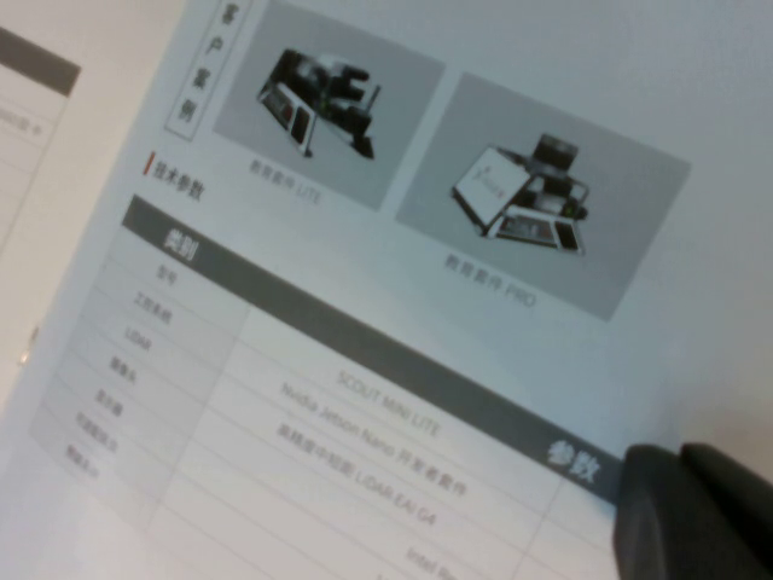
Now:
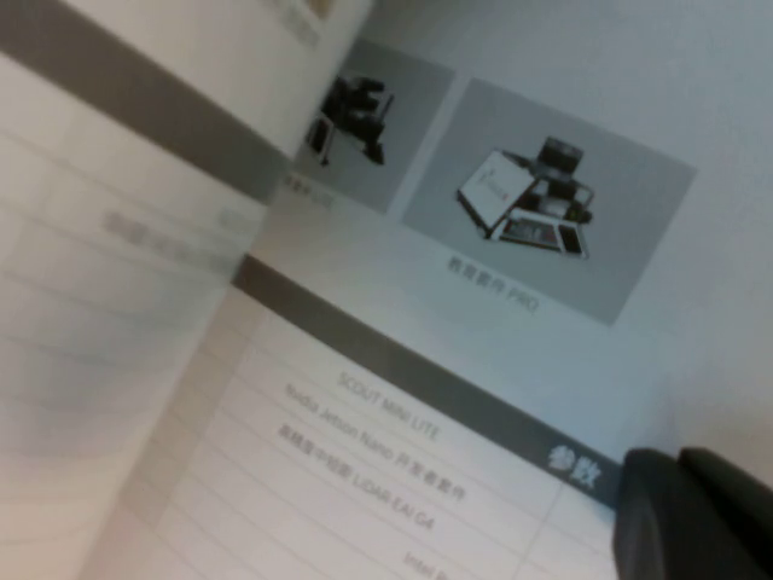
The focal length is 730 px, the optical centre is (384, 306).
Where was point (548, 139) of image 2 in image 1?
[543, 136]
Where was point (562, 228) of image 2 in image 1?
[558, 225]
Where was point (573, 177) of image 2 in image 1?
[568, 173]
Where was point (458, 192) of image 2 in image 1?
[453, 189]
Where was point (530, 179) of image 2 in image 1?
[526, 176]
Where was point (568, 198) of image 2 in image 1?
[563, 195]
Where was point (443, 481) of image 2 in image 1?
[445, 477]
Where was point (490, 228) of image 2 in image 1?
[487, 226]
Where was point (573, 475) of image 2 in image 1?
[572, 470]
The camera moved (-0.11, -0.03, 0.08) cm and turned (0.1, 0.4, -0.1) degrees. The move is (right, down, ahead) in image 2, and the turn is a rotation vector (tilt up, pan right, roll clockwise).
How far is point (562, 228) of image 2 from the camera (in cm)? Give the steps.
Same point in image 1: (558, 225)
Lens distortion: small
With the camera's turn undone = (558, 225) rotated by (-0.1, -0.4, 0.1) degrees = (553, 227)
Shift in x = 553 - 562 = -9 px, too small to triangulate
Estimated depth ≈ 12.8 cm
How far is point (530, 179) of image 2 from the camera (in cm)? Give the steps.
Same point in image 1: (526, 176)
Lens distortion: small
With the camera's turn undone = (526, 176) rotated by (-0.1, -0.4, 0.1) degrees = (521, 178)
Shift in x = 521 - 530 = -9 px, too small to triangulate
Estimated depth ≈ 13.0 cm
